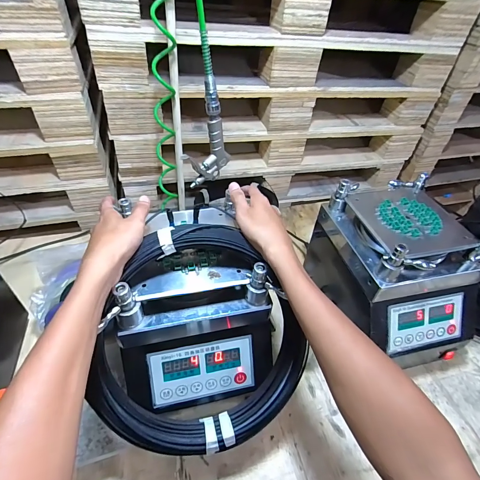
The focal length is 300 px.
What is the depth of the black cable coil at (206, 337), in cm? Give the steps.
Opposite edges: (196, 223), (196, 455)
Real span ~ 31.6 cm
Span in the image = 455 - 223 = 232 px
Distance from the camera = focal length * real span / span in the image = 300 * 31.6 / 232 = 40.9 cm
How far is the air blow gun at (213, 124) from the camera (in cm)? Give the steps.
Opposite edges: (205, 77), (221, 169)
Real span ~ 15.8 cm
Span in the image = sqrt((221 - 205)**2 + (169 - 77)**2) = 93 px
Distance from the camera = focal length * real span / span in the image = 300 * 15.8 / 93 = 51.0 cm
